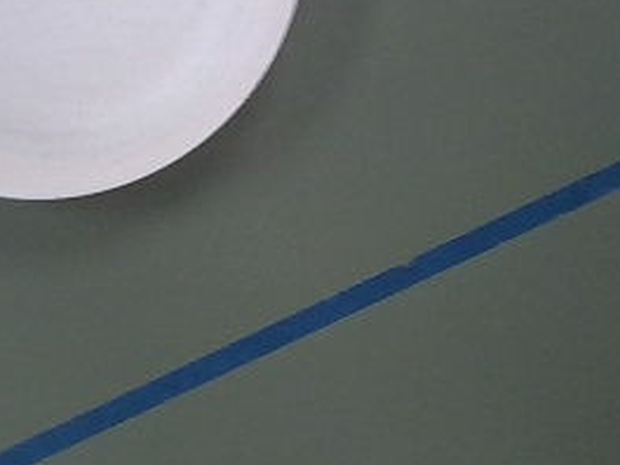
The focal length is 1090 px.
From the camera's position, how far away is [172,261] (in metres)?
0.445

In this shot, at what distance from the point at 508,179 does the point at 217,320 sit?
0.131 m

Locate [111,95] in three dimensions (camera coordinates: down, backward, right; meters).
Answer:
(-0.056, -0.438, -0.081)

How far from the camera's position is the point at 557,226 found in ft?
1.452

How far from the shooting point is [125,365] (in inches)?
17.62

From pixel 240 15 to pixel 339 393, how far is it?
0.157 meters

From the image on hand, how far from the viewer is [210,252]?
445 mm

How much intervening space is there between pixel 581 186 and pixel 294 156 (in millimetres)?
116

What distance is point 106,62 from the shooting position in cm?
43.7

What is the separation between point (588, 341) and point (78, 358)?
20.5cm

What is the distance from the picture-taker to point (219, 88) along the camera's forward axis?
0.428m

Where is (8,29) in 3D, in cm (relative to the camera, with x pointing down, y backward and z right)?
(-8.3, -43.8, -12.4)

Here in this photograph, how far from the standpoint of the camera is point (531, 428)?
17.54 inches

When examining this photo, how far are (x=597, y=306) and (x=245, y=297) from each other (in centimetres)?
14.1

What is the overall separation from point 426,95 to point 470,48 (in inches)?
1.04

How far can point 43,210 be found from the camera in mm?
445

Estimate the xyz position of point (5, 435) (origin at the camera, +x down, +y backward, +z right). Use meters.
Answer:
(0.082, -0.449, -0.123)

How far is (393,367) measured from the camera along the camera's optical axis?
17.54 inches
